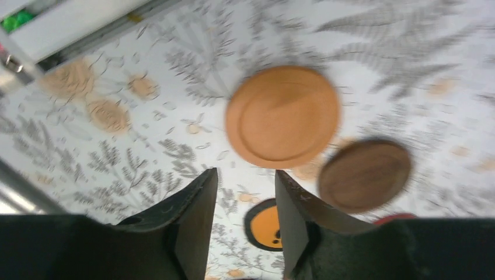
Question: Does the end effector need a leftward or rightward shift to align with the black-and-yellow coaster at (262, 227)? Tell me briefly.
Answer: right

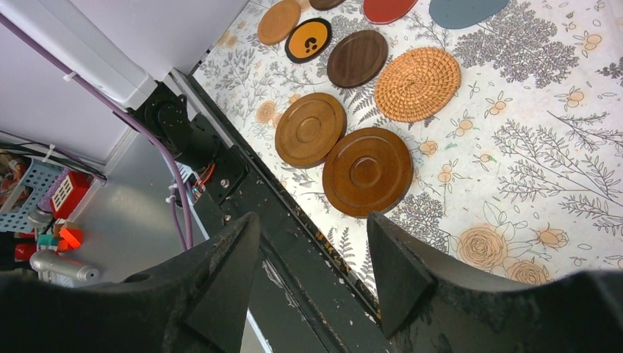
Question: Does the end effector need a leftward or rightward shift to align with the amber wooden coaster at (369, 165)? Tell me briefly.
Answer: right

